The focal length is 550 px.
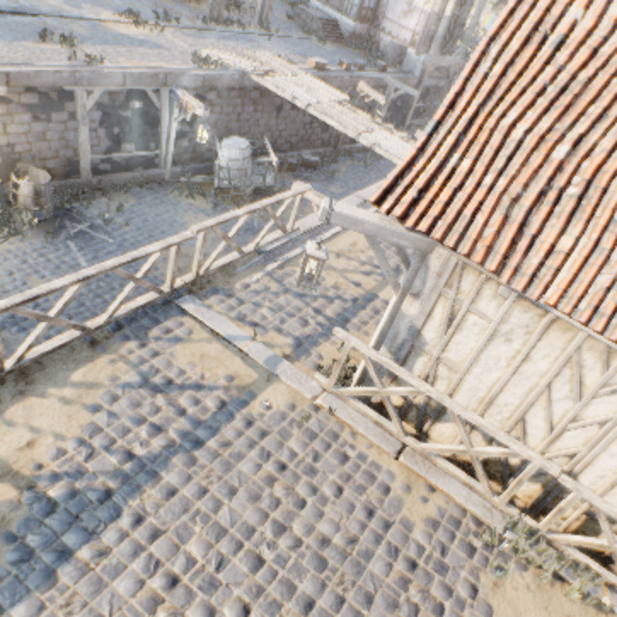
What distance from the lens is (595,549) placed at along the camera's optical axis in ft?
23.3

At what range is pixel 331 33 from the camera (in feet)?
91.7

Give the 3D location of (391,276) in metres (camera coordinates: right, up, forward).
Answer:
(1.08, 0.38, 7.14)

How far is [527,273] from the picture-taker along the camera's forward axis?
20.6 ft

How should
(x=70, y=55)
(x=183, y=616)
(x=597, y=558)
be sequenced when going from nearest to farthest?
(x=183, y=616) < (x=597, y=558) < (x=70, y=55)

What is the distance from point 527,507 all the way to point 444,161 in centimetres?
483

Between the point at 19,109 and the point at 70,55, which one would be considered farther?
the point at 70,55

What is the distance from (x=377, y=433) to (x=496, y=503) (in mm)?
1886

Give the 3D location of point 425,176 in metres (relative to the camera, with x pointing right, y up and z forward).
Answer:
(1.44, 1.58, 6.80)

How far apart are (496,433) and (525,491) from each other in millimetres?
1223

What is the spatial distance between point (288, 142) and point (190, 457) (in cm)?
1826

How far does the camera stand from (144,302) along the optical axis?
8419 millimetres

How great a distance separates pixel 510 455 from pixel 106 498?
16.3ft

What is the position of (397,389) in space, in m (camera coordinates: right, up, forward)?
(1.25, -1.16, 7.50)

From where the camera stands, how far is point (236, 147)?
1825cm

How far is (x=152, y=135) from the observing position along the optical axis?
1800 cm

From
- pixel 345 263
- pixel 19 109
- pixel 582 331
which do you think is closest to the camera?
pixel 582 331

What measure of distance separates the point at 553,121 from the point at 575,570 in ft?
18.6

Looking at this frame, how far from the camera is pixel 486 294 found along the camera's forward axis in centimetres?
663

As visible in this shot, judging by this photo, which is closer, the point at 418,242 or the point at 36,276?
the point at 418,242

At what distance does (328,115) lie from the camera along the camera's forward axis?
1809cm

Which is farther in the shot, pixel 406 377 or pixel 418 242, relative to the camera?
pixel 406 377

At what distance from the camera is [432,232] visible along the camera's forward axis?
21.7 feet
